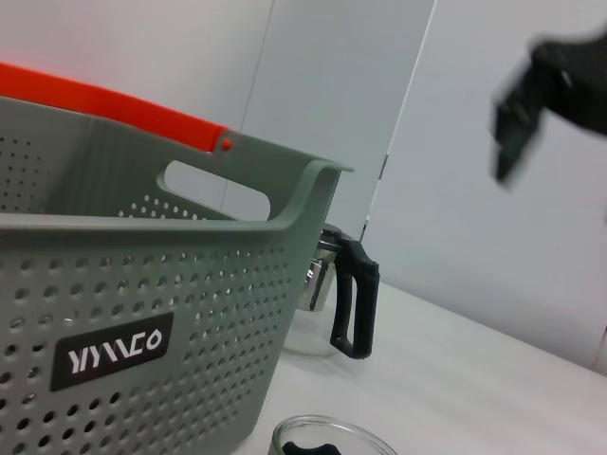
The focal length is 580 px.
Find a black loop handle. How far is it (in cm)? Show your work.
Position in the image: (353, 263)
Edges: (351, 357), (358, 242)
Size in pixels = sqrt((358 - 351)^2 + (357 - 242)^2) = 115 px
True size: about 10.8 cm
Depth = focal length * true size / size in pixels = 580 * 10.8 / 115 = 54.5 cm
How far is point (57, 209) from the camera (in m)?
0.471
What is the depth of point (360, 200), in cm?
94.1
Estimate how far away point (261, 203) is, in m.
0.720
